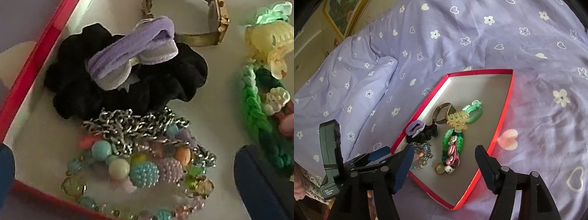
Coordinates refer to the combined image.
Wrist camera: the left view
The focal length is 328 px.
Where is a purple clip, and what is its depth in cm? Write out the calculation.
Location: (134, 58)
Edges: (90, 75), (174, 30)
Span in the image = √((174 - 90)² + (75 - 30)²) = 95 px
Real span ≈ 4.9 cm
Distance = focal length × real span / span in the image = 328 × 4.9 / 95 = 16.9 cm
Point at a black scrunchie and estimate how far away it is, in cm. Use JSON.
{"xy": [81, 84], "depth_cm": 16.5}
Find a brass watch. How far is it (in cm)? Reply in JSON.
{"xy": [187, 16], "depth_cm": 23.4}
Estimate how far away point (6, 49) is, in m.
0.18
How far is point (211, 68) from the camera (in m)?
0.21
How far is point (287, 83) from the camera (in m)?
0.21
